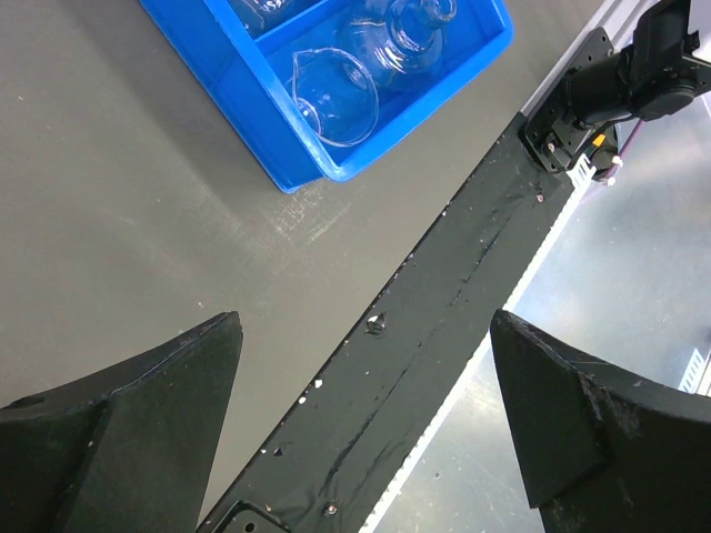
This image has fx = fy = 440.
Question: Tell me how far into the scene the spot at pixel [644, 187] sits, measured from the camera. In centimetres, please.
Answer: It's about 56.6 cm away.

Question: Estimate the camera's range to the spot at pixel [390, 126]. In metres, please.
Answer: The spot at pixel [390, 126] sits about 0.266 m away.

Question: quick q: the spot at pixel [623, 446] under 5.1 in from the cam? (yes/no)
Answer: yes

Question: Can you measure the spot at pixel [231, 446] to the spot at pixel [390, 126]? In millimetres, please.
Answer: approx 241 mm

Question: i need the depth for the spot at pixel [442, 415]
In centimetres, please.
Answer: Somewhere near 39.4 cm.

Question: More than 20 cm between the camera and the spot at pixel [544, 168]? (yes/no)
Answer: yes

